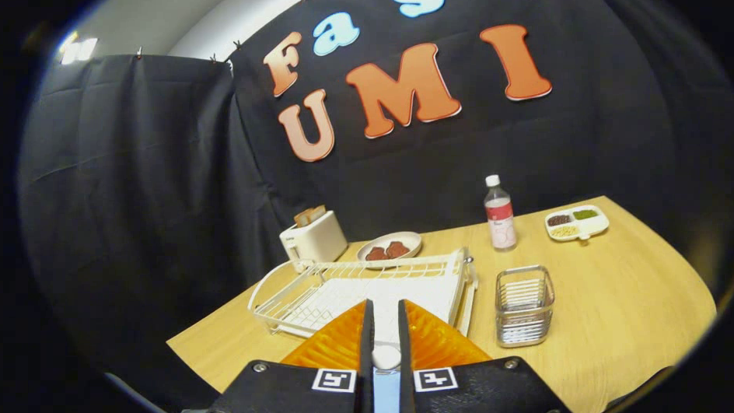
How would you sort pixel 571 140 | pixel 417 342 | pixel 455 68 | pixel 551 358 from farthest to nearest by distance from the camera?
pixel 455 68 → pixel 571 140 → pixel 551 358 → pixel 417 342

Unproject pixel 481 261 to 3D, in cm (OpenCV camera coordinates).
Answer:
(24.2, 13.7, 49.3)

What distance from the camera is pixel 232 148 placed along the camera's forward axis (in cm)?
107.4

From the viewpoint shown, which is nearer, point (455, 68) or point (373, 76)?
point (455, 68)

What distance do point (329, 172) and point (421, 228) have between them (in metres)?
0.428

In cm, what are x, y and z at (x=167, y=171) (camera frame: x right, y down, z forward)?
(-85.1, -15.7, 82.4)

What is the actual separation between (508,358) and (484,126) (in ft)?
2.428

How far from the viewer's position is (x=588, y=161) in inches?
20.89

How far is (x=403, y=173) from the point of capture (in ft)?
2.734

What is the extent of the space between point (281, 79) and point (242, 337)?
108.7 centimetres

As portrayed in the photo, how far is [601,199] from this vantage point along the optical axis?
483mm

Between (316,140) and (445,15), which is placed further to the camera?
(316,140)

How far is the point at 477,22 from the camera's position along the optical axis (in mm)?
527

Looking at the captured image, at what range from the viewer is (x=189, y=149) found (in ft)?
2.999

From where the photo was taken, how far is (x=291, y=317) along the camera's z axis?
0.500 metres

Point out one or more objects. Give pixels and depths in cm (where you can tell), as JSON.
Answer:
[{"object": "small wire basket", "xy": [524, 306]}, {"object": "pale blue spoon", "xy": [386, 393]}, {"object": "orange ribbed plate", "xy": [333, 343], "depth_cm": 9.8}, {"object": "white wire dish rack", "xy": [314, 296]}, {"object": "clear bottle", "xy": [499, 215]}, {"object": "white toaster", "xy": [314, 238], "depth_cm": 70.3}]

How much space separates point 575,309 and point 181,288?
121.8 cm

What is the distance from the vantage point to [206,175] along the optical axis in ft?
3.183
